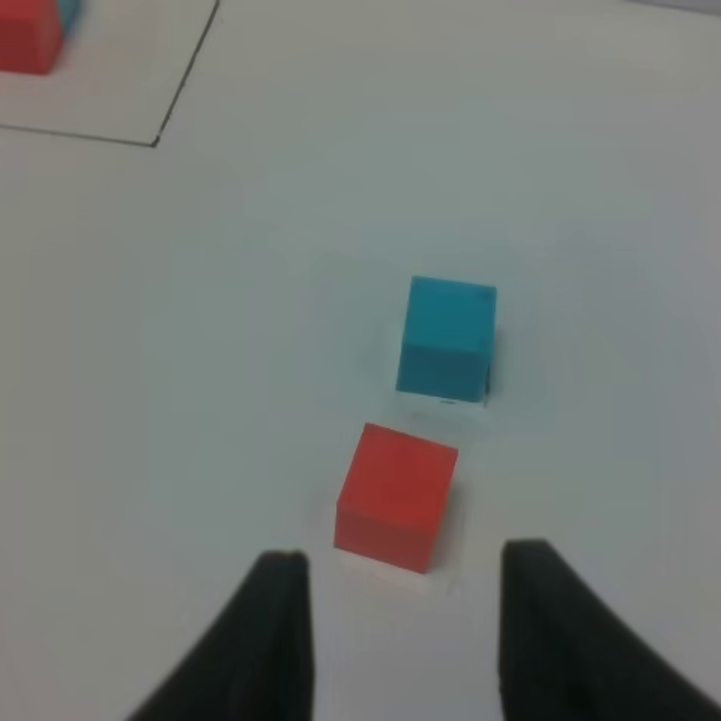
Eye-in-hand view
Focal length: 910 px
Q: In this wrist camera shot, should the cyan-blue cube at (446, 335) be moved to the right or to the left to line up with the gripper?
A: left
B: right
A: A
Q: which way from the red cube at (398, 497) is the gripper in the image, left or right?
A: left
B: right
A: A
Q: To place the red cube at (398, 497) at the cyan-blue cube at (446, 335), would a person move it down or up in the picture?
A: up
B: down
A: A
